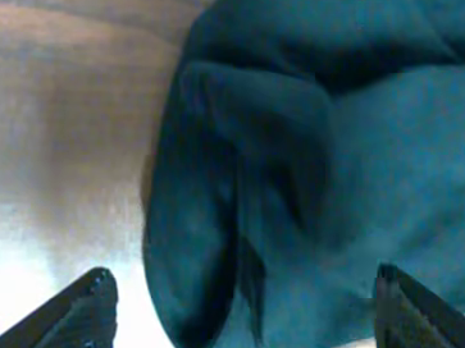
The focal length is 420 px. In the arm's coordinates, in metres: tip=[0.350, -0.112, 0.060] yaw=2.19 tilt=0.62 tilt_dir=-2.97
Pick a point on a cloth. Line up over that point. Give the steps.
Cloth: pixel (345, 60)
Where the gripper would land: (185, 246)
Error right in the picture ≈ 0.068 m
Error up in the picture ≈ 0.076 m
Picture right, in the arm's axes = (cos(yaw), sin(yaw)) = (cos(2.19), sin(2.19)) = (-0.580, 0.814)
Picture up, in the arm's axes = (-sin(yaw), cos(yaw)) = (-0.814, -0.580)
Move = error right * picture right + error up * picture up = 0.068 * (-0.580, 0.814) + 0.076 * (-0.814, -0.580) = (-0.101, 0.011) m
New position = tip + move = (0.350, -0.112) + (-0.101, 0.011) = (0.249, -0.101) m
Length of the move = sqrt((-0.101)^2 + 0.011^2) = 0.102 m
Lined up before moving (within 0.02 m)? 0.102 >= 0.02, so no
